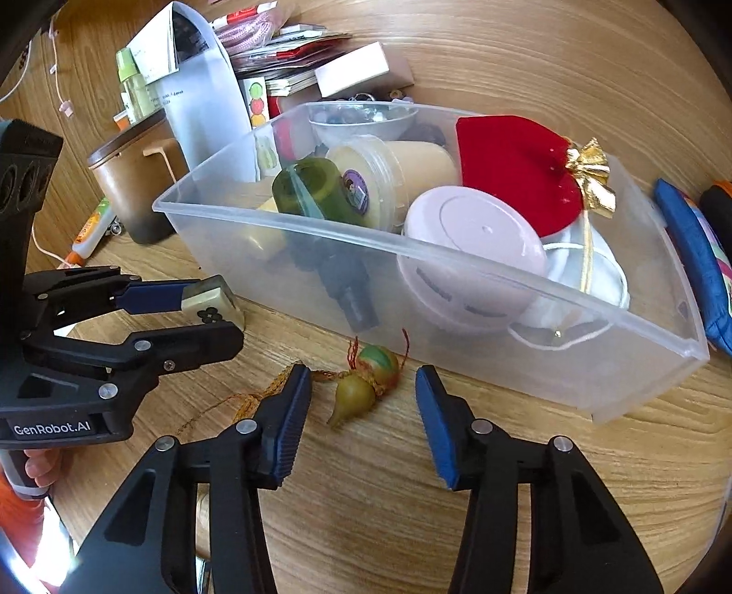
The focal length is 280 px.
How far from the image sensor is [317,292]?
0.389ft

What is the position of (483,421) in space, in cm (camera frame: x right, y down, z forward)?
(3.8, 3.7, 7.7)

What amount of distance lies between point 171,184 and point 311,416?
0.23 meters

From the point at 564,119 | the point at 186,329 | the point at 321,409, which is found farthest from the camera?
the point at 564,119

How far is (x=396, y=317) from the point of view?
10.9cm

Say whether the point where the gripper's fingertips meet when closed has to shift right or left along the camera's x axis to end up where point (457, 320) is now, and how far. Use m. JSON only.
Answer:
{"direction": "right", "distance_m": 0.032}

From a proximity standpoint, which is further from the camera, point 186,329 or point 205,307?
point 205,307

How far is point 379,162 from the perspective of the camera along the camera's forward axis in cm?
12.6

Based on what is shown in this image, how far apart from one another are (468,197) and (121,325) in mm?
249

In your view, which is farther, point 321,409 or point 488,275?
point 321,409

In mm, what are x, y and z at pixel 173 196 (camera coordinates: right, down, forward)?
(-104, -59, 123)

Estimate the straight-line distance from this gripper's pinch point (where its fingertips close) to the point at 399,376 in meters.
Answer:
0.02

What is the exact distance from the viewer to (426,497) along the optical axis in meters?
0.10

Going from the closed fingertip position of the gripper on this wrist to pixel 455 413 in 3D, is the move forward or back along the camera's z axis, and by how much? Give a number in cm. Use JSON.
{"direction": "back", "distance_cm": 4.6}

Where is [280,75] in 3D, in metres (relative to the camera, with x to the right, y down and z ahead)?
(-0.074, -0.207, 0.186)

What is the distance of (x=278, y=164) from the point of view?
0.653ft

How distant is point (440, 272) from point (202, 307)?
0.12 m

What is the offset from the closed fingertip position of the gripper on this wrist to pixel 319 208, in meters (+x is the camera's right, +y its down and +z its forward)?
(-0.022, -0.085, 0.007)

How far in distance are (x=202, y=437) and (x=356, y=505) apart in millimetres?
83

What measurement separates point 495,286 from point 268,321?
125mm

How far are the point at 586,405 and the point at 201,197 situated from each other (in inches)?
9.45

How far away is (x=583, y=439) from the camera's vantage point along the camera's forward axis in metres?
0.10

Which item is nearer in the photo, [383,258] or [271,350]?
[383,258]

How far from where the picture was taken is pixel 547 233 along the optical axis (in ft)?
0.38

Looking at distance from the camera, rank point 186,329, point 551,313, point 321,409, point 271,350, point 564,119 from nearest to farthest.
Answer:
point 551,313 < point 186,329 < point 321,409 < point 271,350 < point 564,119

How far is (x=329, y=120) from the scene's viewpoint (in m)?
0.20

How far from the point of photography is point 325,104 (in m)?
0.19
